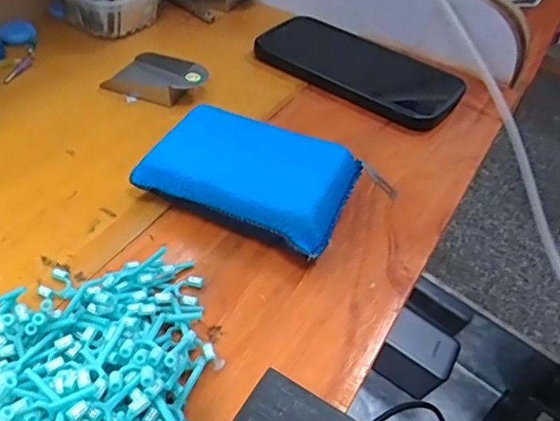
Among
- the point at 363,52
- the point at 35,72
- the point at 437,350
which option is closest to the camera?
the point at 35,72

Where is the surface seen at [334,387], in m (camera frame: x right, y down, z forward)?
(0.023, 0.078, 0.237)

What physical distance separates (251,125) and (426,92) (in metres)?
0.206

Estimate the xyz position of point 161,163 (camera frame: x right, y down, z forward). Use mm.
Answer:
(-66, -26, 291)

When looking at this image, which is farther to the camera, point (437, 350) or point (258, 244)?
point (437, 350)

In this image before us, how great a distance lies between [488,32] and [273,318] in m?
0.314

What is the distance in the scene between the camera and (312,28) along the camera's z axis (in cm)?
47.8

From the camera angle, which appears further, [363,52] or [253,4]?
[253,4]

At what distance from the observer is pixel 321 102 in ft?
1.342

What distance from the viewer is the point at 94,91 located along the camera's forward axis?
38.5cm

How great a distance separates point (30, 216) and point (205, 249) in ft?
0.334

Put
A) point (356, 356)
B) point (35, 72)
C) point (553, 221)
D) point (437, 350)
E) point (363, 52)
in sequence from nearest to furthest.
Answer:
point (356, 356), point (35, 72), point (363, 52), point (437, 350), point (553, 221)

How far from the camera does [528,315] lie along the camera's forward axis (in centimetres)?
142.5

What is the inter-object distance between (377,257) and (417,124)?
133mm

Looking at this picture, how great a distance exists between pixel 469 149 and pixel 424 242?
10.4cm

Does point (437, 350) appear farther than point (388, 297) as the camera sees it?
Yes

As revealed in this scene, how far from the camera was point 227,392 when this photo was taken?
0.228 meters

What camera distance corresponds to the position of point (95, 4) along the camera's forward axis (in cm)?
41.6

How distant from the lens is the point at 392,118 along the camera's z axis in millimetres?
398

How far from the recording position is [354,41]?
467mm

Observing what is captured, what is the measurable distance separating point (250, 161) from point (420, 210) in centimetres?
11.1

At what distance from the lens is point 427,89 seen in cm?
46.5

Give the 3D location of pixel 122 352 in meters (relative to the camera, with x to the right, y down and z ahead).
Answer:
(-0.064, 0.057, 0.206)
